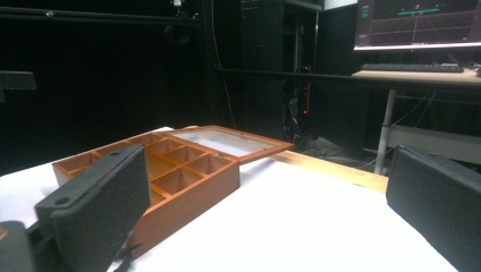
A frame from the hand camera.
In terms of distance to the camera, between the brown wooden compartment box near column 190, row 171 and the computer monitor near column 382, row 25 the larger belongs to the computer monitor.
